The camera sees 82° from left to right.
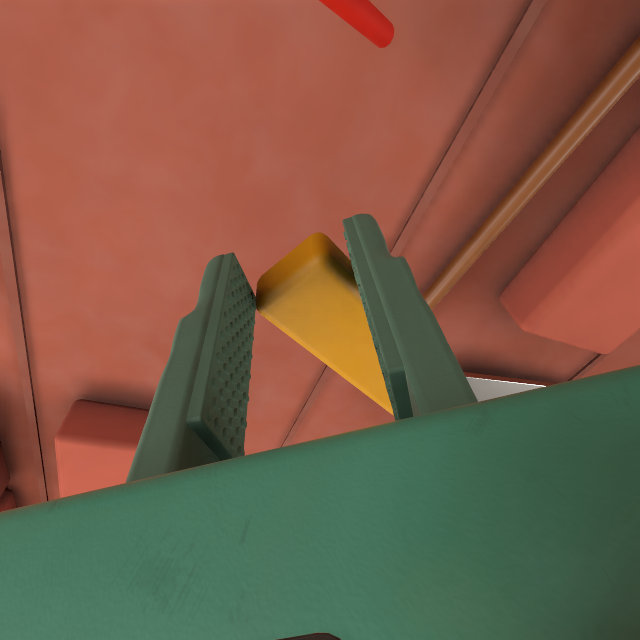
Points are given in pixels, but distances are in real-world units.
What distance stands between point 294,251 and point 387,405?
0.290 feet

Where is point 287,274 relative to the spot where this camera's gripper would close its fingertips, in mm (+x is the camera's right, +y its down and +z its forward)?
(-2, 13, -13)

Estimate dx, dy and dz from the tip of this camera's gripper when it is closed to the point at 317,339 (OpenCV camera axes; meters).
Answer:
(0.009, 0.037, 0.002)

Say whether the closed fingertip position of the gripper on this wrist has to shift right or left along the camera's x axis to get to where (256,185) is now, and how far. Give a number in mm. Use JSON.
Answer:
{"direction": "left", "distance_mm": 38}

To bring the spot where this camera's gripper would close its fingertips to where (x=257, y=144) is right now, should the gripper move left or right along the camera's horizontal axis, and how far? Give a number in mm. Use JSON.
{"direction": "left", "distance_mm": 35}

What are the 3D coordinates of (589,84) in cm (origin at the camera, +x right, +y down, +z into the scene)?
(18.4, -16.1, 25.2)

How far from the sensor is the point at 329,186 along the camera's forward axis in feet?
0.928

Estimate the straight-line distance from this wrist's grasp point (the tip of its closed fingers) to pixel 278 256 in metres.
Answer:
0.179

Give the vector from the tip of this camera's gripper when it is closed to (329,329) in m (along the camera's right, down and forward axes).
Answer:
(0.013, 0.033, -0.001)

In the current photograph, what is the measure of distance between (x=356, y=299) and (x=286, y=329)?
2.9 centimetres

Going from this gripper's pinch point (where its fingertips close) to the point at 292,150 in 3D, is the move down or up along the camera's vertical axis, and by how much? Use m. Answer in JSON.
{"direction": "up", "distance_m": 0.093}

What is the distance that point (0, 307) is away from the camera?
33.0 centimetres

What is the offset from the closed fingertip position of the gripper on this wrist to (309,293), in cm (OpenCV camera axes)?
(0.6, 1.9, -1.2)

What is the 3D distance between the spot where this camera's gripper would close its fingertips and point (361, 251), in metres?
0.044

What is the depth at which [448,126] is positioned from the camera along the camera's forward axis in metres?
0.262

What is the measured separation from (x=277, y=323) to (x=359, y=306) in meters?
0.031

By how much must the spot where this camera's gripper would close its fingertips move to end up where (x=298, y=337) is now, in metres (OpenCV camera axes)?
(0.001, 0.036, 0.001)

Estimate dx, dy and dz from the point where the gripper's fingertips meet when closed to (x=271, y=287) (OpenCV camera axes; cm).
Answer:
(-0.8, 1.7, -1.0)

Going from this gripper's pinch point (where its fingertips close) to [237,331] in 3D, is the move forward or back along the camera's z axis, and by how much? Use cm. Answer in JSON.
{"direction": "back", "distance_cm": 3.2}

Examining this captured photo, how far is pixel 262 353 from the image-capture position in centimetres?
39.1
